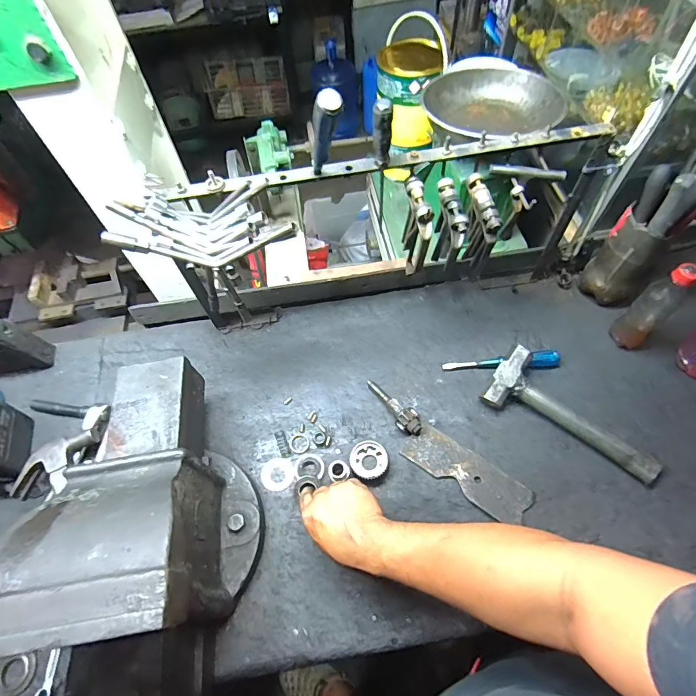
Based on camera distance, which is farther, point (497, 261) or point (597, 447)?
point (497, 261)

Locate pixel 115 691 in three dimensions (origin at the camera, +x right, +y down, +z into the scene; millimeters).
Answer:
(-239, 352, 420)

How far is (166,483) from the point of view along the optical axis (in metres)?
0.455

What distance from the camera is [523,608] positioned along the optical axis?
357 millimetres

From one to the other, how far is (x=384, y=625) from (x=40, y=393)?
0.714m

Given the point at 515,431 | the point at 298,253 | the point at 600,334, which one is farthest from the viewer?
the point at 298,253

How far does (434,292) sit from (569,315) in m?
0.257

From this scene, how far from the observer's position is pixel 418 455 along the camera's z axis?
0.664 metres

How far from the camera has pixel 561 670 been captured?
1.415 feet

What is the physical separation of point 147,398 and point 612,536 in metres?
0.696

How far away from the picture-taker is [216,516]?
0.582 metres

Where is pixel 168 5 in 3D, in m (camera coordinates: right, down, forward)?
(-0.887, -1.696, 2.027)

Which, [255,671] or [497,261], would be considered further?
[497,261]

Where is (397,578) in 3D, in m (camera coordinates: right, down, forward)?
(0.056, 0.257, 0.457)

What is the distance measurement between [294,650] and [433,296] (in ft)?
2.071

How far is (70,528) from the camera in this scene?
16.30 inches

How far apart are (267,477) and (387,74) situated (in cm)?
87.8

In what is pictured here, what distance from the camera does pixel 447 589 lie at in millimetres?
409

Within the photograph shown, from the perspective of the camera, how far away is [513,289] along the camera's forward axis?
826 mm

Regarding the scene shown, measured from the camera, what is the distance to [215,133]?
2421 millimetres

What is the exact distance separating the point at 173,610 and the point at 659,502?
0.668 m

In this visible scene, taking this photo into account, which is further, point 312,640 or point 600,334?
point 600,334

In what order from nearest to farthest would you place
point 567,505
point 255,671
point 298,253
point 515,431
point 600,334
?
point 255,671
point 567,505
point 515,431
point 600,334
point 298,253
